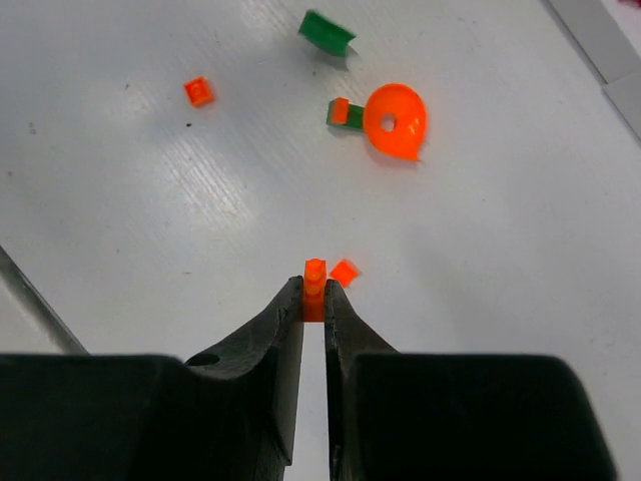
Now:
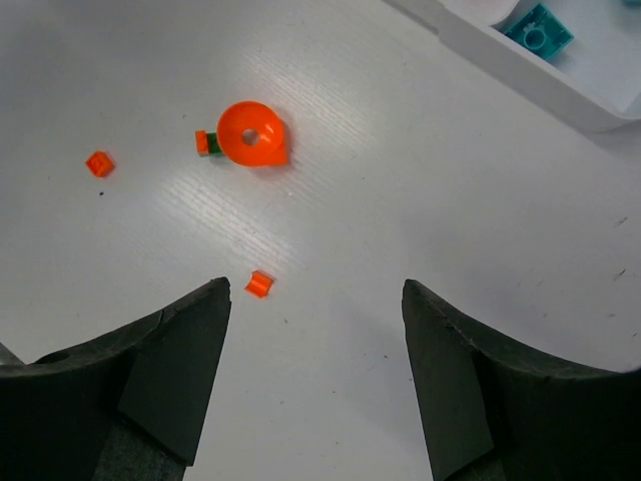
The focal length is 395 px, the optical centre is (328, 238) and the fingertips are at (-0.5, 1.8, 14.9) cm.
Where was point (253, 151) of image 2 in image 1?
[389, 139]
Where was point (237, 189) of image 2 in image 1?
[347, 169]
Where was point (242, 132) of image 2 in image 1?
[383, 115]
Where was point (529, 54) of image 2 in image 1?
out of view
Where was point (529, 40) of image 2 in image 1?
out of view
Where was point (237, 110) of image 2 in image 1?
[391, 92]
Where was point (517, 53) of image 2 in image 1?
out of view
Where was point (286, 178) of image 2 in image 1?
[406, 175]
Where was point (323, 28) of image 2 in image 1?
[493, 35]
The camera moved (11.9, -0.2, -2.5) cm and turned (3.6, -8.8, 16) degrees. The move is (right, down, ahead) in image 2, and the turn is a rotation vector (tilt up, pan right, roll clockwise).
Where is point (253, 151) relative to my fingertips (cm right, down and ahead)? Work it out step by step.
Same point in image 1: (389, 139)
Lens distortion: small
Without the rotation = (389, 139) rotated by (-3.6, 8.8, -16) degrees = (424, 141)
Shift in x = 424 - 253 = 171 px
Pixels from centre = 424 - 328 = 96 px
Depth = (focal length * move right - pixels from centre * move ahead) / shift = (395 * 11.9 - 96 * (-2.5)) / 171 = (4700.5 - (-240)) / 171 = 4940.5 / 171 = 28.9 cm
Right of the camera = (x - centre x) * depth / focal length = (253 - 328) * 28.9 / 395 = -5.5 cm
Down from the camera = (y - centre y) * depth / focal length = (151 - 238) * 28.9 / 395 = -6.4 cm
From the fingertips = (right, down, depth) - fingertips = (-5.5, -6.4, 28.9) - (-0.5, 1.8, 14.9) = (-5.0, -8.2, 14.0) cm
Between the fingers? no
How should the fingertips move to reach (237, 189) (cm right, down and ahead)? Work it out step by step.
Same point in image 1: (347, 169)
Lens distortion: small
Without the rotation = (347, 169) rotated by (-3.6, 8.8, -16) degrees = (391, 182)
Shift in x = 391 - 237 = 154 px
Pixels from centre = 391 - 328 = 63 px
Depth = (focal length * move right - pixels from centre * move ahead) / shift = (395 * 11.9 - 63 * (-2.5)) / 154 = (4700.5 - (-157.5)) / 154 = 4858 / 154 = 31.5 cm
Right of the camera = (x - centre x) * depth / focal length = (237 - 328) * 31.5 / 395 = -7.3 cm
Down from the camera = (y - centre y) * depth / focal length = (189 - 238) * 31.5 / 395 = -3.9 cm
From the fingertips = (right, down, depth) - fingertips = (-7.3, -3.9, 31.5) - (-0.5, 1.8, 14.9) = (-6.8, -5.7, 16.6) cm
Between the fingers? no
